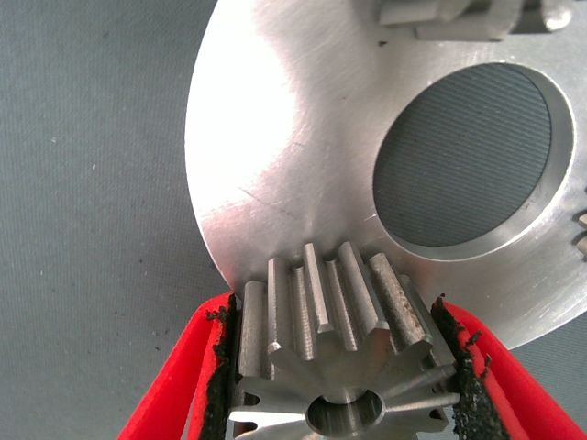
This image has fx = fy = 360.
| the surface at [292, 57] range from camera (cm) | 7.3 |
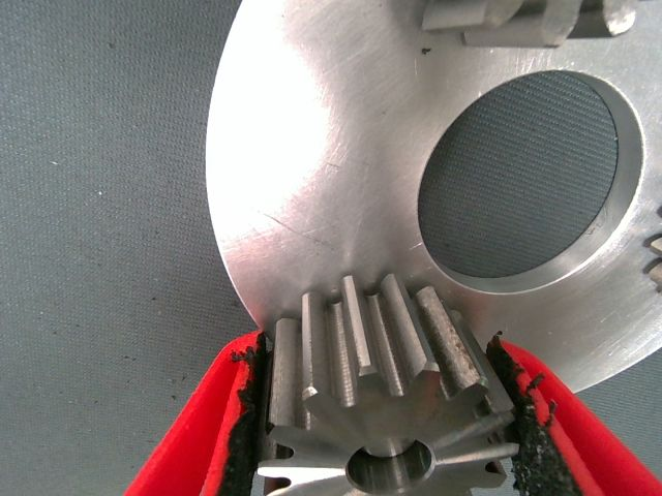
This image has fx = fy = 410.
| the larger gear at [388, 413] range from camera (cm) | 7.0 |
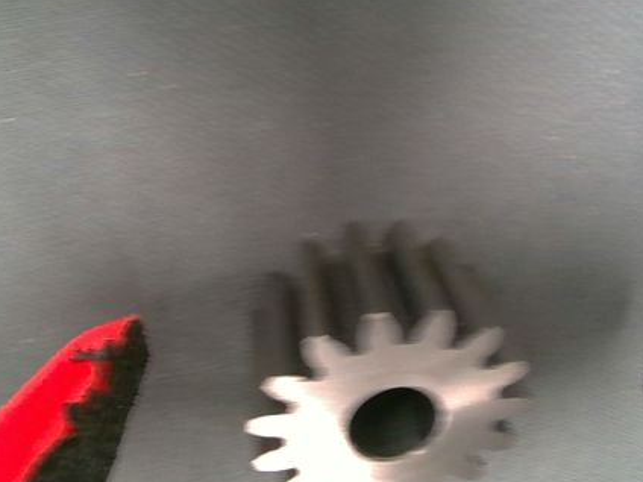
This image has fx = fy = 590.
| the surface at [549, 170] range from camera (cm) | 9.9 |
